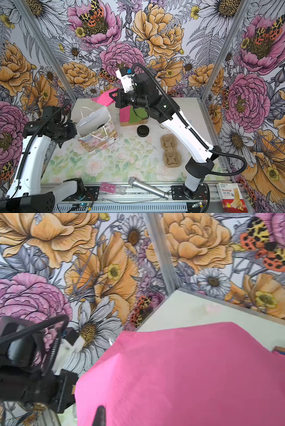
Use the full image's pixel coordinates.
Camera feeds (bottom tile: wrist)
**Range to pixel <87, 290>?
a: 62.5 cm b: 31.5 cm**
a

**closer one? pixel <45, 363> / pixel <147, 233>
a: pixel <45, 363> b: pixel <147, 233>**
a

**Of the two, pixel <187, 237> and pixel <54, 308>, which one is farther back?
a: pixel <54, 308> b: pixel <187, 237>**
b

